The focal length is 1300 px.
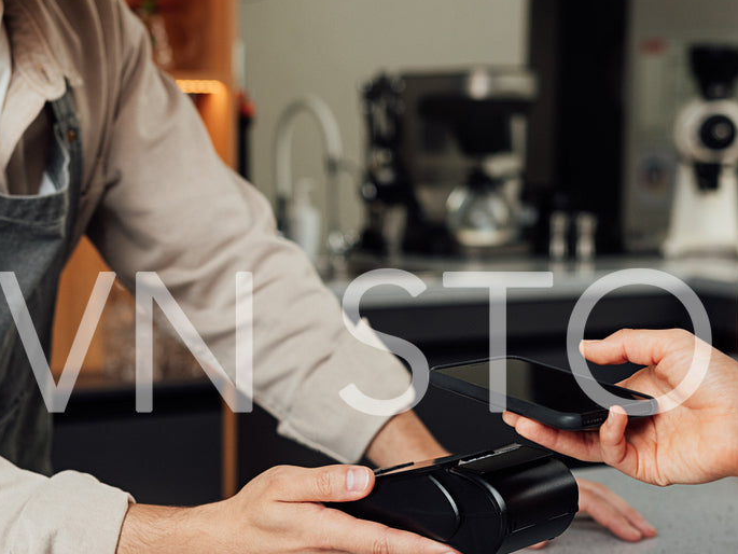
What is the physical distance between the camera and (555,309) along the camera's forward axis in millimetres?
3085

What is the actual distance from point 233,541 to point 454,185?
8.40ft

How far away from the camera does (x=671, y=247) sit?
3.46m

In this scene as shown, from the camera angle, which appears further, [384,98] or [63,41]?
[384,98]

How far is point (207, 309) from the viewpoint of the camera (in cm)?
149

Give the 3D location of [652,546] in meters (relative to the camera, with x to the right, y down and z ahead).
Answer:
(0.24, 0.23, 1.12)

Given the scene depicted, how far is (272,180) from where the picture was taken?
4065 millimetres

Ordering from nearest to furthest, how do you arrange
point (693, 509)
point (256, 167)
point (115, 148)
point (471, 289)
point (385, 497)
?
point (385, 497) → point (693, 509) → point (115, 148) → point (471, 289) → point (256, 167)

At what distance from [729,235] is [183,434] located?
61.3 inches

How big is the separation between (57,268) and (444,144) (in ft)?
6.73

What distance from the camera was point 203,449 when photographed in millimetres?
2897

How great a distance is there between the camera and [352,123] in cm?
424

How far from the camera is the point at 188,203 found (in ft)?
4.91

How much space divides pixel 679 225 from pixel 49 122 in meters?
2.39

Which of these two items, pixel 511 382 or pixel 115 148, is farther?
pixel 115 148

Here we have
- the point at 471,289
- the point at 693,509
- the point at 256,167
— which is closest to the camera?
the point at 693,509

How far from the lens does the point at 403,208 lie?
338cm

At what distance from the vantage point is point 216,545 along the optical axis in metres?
0.94

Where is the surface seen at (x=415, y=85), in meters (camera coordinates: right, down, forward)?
(0.12, -0.48, 3.35)

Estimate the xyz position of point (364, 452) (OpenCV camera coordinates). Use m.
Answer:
(0.00, 0.18, 1.33)

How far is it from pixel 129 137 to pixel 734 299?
2028mm

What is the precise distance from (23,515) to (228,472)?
1.99m
